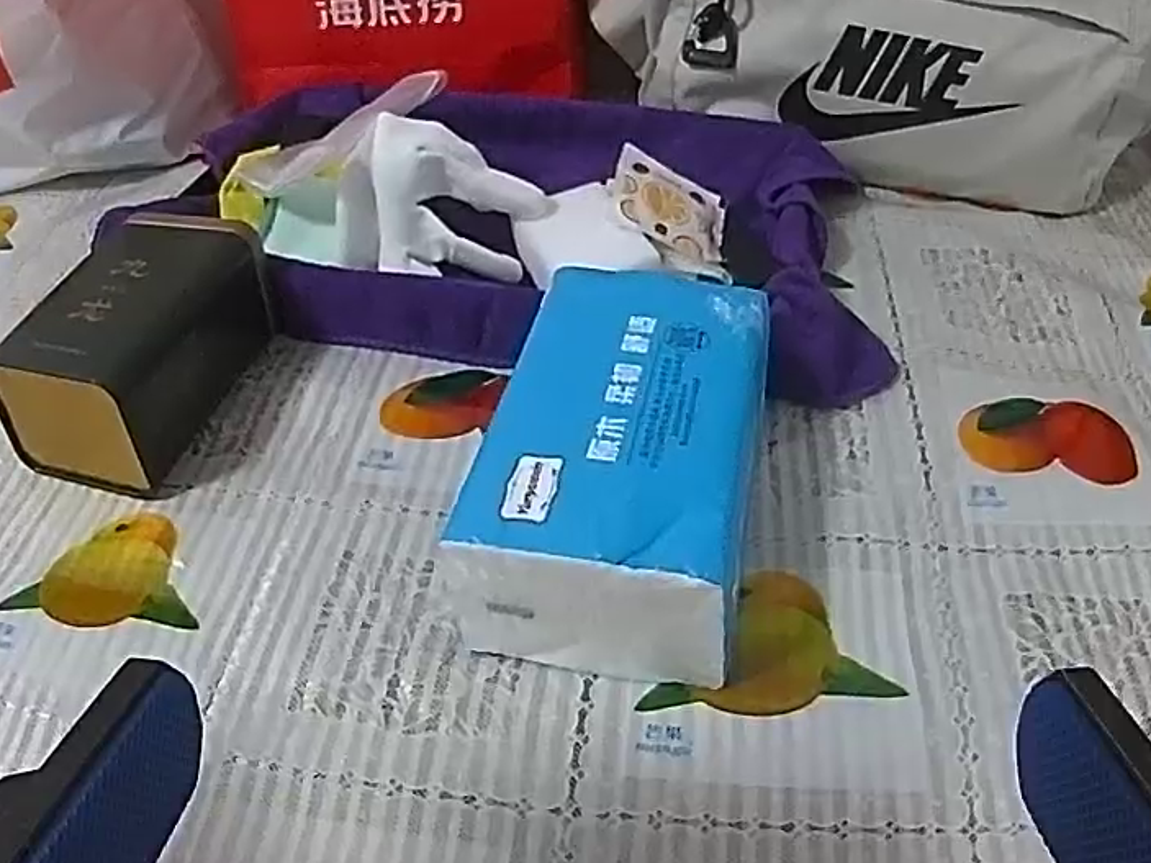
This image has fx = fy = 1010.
- gripper opening for the blue tissue pack located at x=616, y=470 (inches): 3.6
- closer one (the white glove located at x=401, y=177, the blue tissue pack located at x=616, y=470): blue tissue pack
- more remote of the purple cloth bag located at x=428, y=323 and the dark tin located at x=133, y=364: purple cloth bag
- estimated 3D distance, the white glove located at x=401, y=177 to the dark tin located at x=133, y=364 (inches): 6.5
